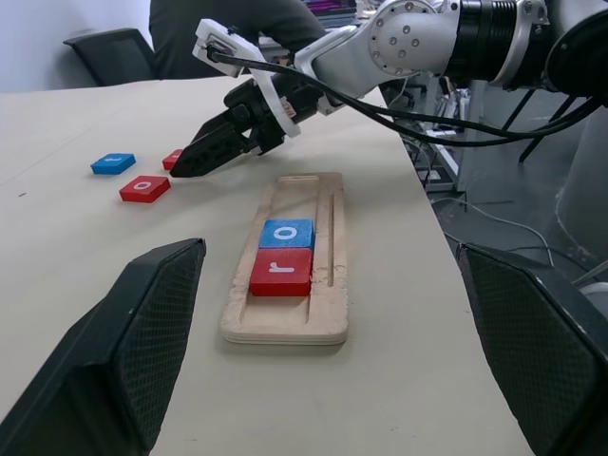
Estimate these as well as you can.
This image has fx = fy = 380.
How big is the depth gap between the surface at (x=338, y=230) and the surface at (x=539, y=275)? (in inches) 6 inches
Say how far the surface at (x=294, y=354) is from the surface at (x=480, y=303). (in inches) 4 inches
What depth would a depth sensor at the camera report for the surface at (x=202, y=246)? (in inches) 4 inches
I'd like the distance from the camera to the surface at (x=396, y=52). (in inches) 10 inches
